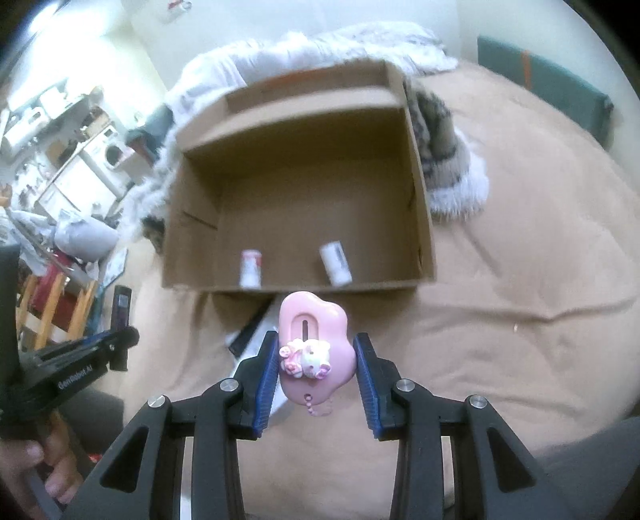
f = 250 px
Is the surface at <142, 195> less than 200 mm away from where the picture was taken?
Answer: no
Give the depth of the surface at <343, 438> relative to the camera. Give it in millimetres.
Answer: approximately 199 mm
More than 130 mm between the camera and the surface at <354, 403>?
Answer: yes
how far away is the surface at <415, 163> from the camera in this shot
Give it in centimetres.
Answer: approximately 19.7 cm
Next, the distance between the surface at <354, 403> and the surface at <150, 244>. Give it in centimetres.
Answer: approximately 157.8 cm
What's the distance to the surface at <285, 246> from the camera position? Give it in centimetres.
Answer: approximately 31.5 cm
